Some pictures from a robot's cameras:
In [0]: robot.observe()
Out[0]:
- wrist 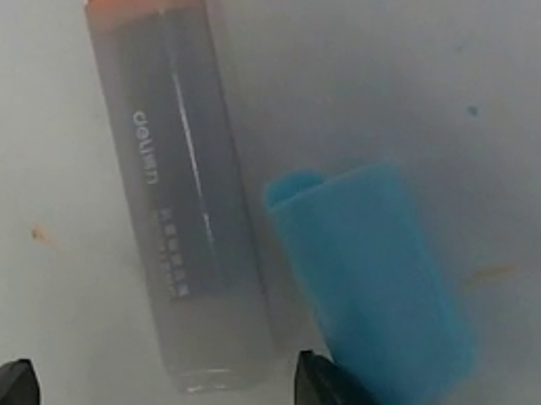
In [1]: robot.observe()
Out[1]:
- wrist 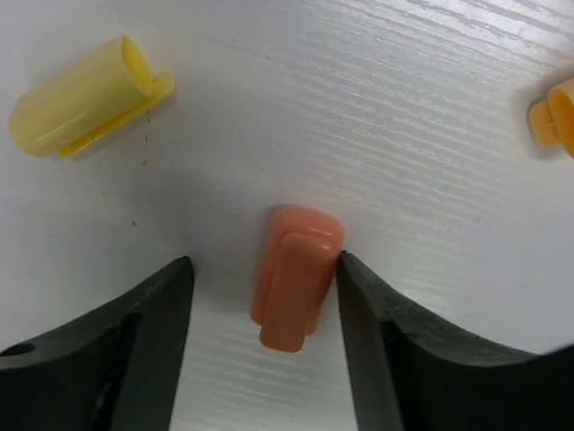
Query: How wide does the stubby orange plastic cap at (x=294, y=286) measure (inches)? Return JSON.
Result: {"value_in": 0.9}
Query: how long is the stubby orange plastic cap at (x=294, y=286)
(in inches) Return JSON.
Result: {"value_in": 2.0}
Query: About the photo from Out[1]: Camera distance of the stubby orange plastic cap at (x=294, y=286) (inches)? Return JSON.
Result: {"value_in": 5.6}
